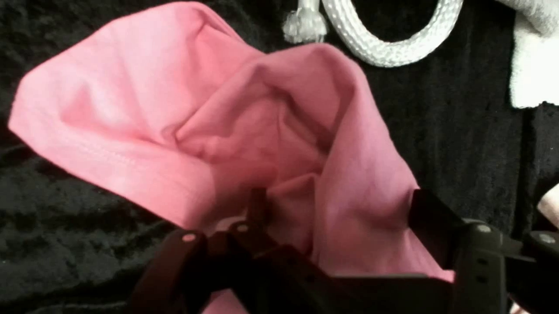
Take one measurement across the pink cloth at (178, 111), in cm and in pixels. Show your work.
Real size ≈ 18.8 cm
Endpoints: (39, 66), (415, 188)
Apparent size = √((415 − 39)² + (188 − 66)²) = 395 px
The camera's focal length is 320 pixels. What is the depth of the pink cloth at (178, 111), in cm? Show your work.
Distance from the camera = focal length × real size ÷ apparent size = 320 × 18.8 ÷ 395 = 15.2 cm
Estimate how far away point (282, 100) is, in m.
0.162
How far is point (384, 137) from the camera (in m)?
0.145
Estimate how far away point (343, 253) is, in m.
0.146
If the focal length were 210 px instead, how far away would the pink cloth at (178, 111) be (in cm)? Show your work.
Distance from the camera = focal length × real size ÷ apparent size = 210 × 18.8 ÷ 395 = 10.0 cm
